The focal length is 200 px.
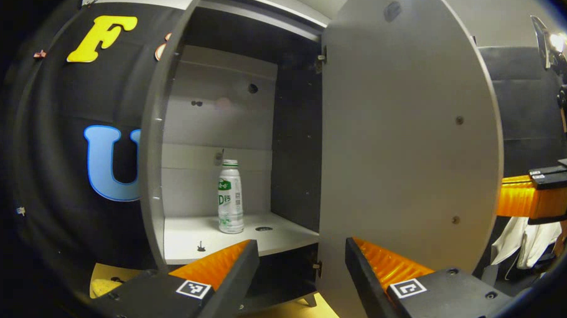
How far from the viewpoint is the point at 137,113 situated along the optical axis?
24.27 inches

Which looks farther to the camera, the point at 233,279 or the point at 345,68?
the point at 345,68

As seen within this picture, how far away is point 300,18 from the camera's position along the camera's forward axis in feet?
1.311

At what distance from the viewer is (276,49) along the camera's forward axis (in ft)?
1.782

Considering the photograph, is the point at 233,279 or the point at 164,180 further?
the point at 164,180

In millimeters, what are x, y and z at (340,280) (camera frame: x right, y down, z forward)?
(118, 312, 355)

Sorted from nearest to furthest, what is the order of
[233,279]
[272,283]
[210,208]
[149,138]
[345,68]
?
1. [233,279]
2. [149,138]
3. [345,68]
4. [272,283]
5. [210,208]

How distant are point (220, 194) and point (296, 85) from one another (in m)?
0.414

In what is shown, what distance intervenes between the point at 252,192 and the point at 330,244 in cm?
35.2

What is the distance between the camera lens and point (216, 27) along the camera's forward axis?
40.1 centimetres

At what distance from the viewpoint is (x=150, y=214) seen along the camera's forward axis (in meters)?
0.249

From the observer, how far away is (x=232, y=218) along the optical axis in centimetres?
47.3

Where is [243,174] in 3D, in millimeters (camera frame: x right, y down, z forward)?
(-133, 58, 651)

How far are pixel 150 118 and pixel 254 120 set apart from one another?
1.458ft

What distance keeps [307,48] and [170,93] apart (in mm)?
437

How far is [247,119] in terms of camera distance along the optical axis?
0.657 meters

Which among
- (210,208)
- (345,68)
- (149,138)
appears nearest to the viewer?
(149,138)

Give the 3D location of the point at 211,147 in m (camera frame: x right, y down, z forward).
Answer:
(-0.226, -0.038, 0.593)

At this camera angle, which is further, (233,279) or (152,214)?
(152,214)

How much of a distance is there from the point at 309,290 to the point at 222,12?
82.7 centimetres

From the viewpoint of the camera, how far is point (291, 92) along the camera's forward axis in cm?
59.0

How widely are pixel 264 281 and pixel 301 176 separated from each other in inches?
15.00

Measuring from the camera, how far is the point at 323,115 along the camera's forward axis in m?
0.443
